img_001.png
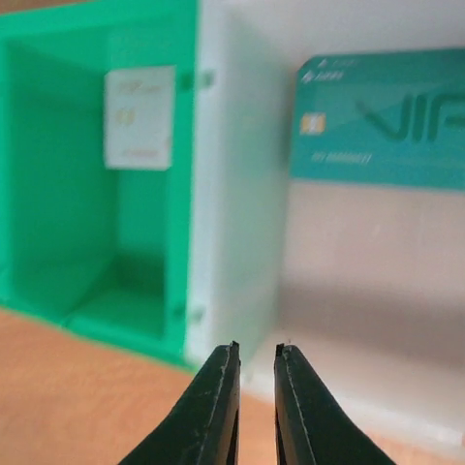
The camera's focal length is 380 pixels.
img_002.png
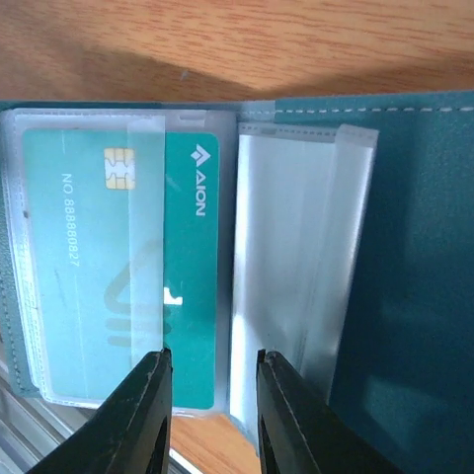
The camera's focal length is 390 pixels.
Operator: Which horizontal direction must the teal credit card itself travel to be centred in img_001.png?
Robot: left
